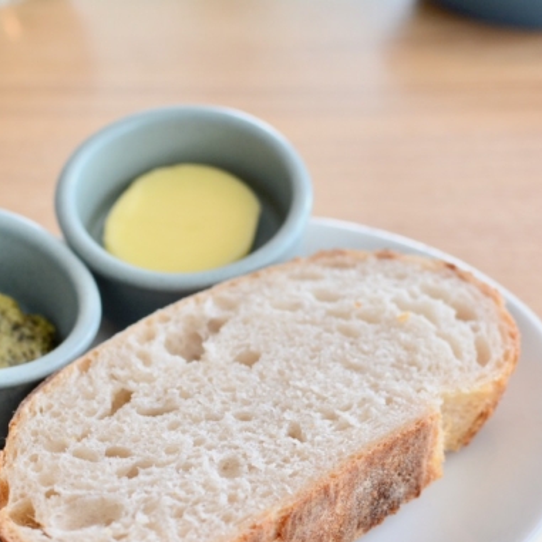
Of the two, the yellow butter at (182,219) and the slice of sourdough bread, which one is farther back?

the yellow butter

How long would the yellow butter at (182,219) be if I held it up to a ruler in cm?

4.3cm

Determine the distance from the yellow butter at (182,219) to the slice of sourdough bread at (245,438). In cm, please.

9.7cm

